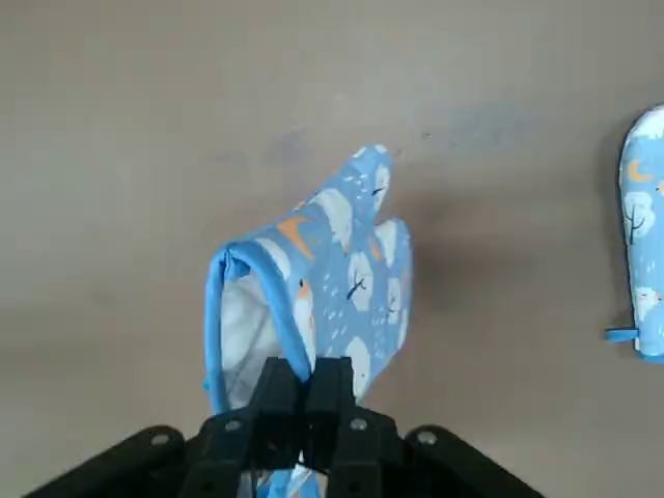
Now find how far pixel (8, 329) is from pixel (577, 206). (in cm)
=> 82.6cm
Now find how far pixel (564, 312) is from pixel (269, 116). (in cm)
=> 39.8cm
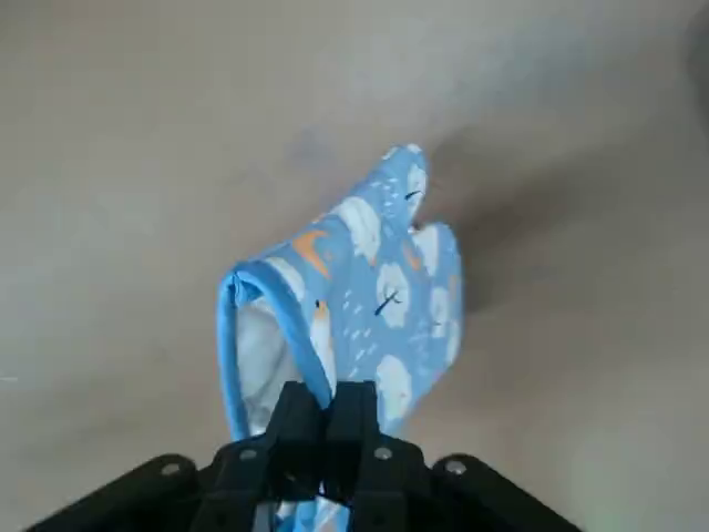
Now find how far pixel (212, 308) is from pixel (122, 493). (in cm)
=> 46.3cm
Now find how far pixel (115, 131) is from pixel (569, 188). (in cm)
=> 46.7cm
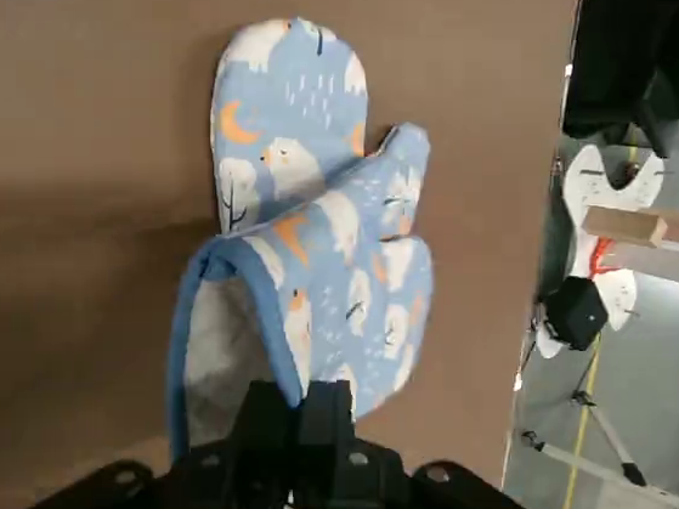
Now find how far pixel (573, 367) is from pixel (616, 175). (in cm)
=> 92.6cm
Now find how far pixel (209, 116) is from pixel (249, 118). (in cm)
=> 2.7cm
